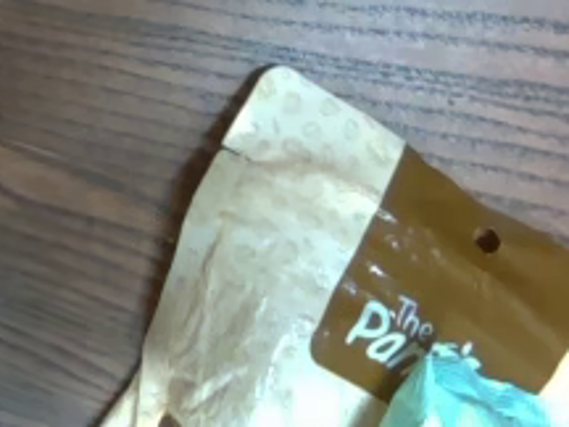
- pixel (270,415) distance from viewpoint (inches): 8.9
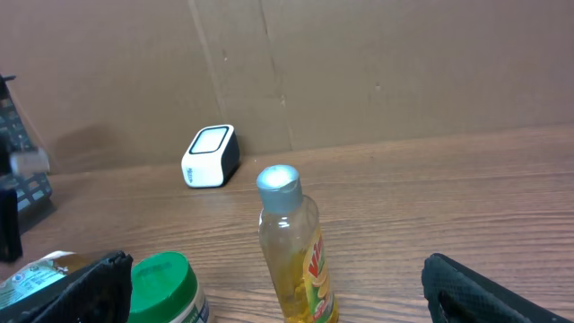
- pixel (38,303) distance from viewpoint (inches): 2.4
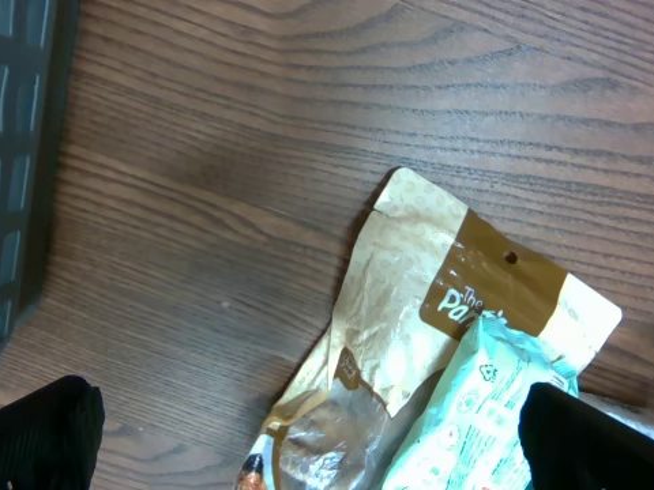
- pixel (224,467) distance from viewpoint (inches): 11.1
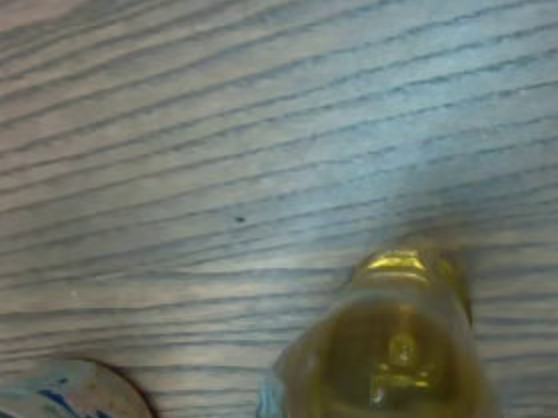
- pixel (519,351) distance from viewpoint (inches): 8.4
